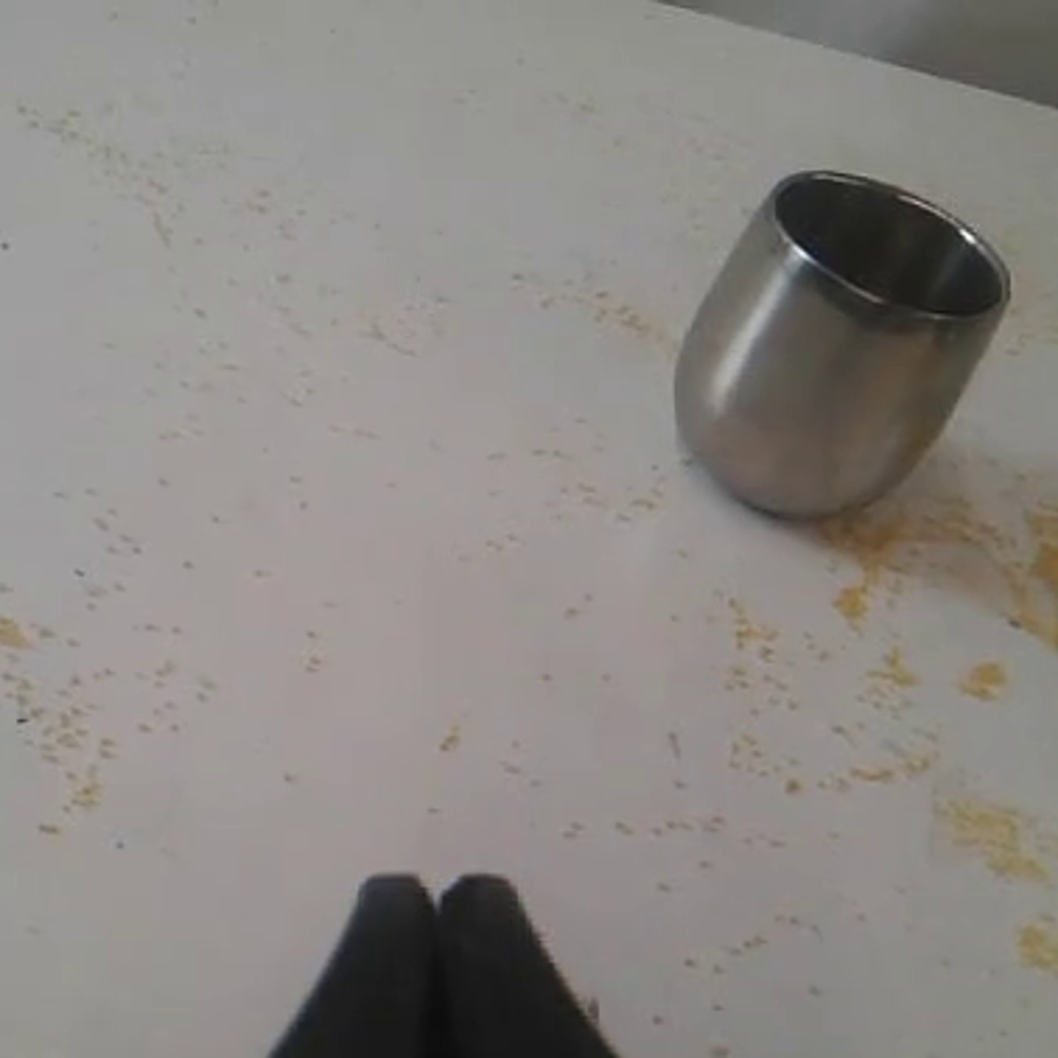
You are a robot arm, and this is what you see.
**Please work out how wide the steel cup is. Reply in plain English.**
Width-wise, the steel cup comes in at 6.9 cm.

